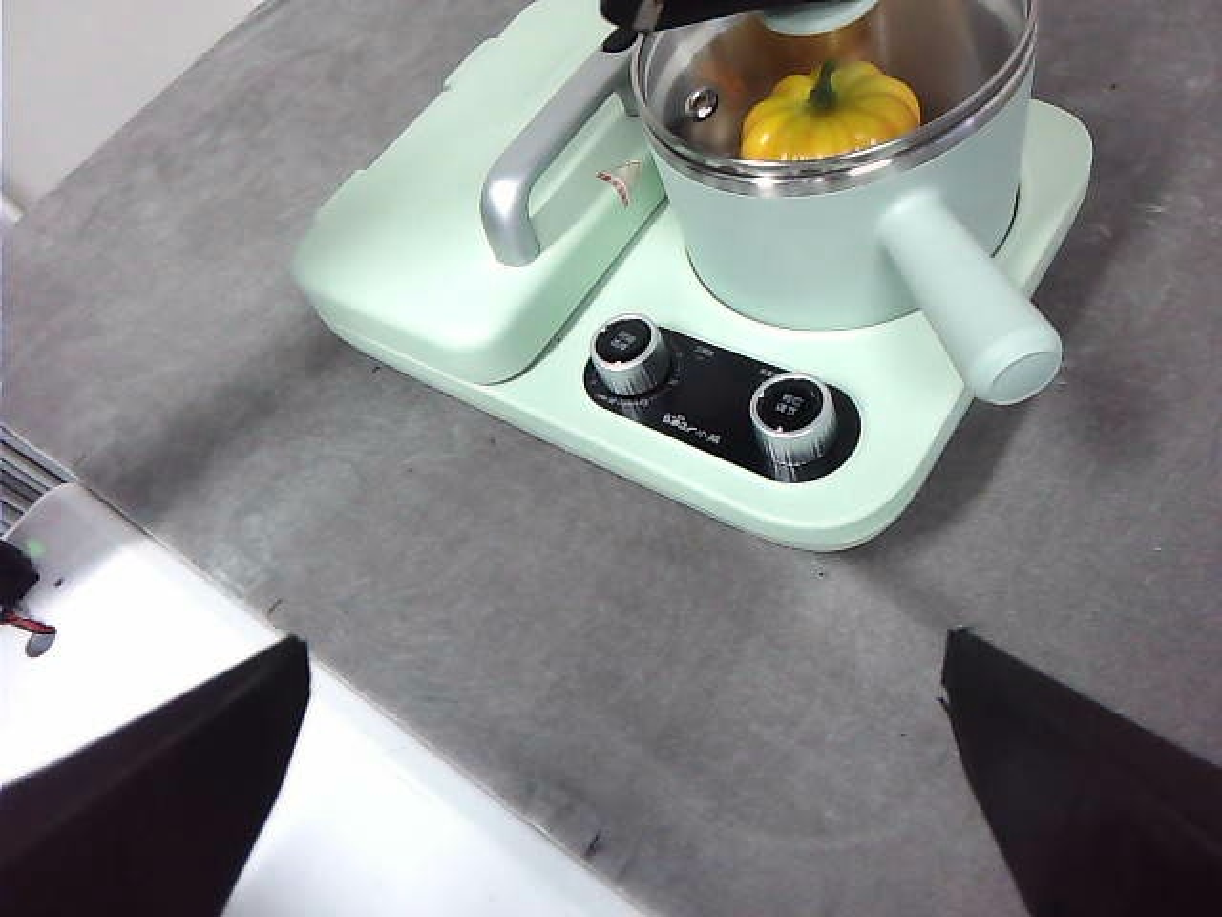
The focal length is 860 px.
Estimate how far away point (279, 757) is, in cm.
11.4
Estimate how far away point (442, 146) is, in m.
0.48
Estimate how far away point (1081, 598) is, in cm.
34.4
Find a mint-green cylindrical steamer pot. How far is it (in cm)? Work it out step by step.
Pixel: (875, 234)
Endpoints: (677, 221), (1016, 196)
Span in the image = √((1016 - 677)² + (221 - 196)²) = 340 px
Physical span ≈ 14.2 cm
Distance = focal length × physical span / span in the image = 860 × 14.2 / 340 = 35.9 cm
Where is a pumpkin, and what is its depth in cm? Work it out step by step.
Pixel: (833, 109)
Endpoints: (743, 128), (911, 90)
Span in the image = √((911 - 743)² + (128 - 90)²) = 172 px
Physical span ≈ 7.4 cm
Distance = focal length × physical span / span in the image = 860 × 7.4 / 172 = 37.0 cm
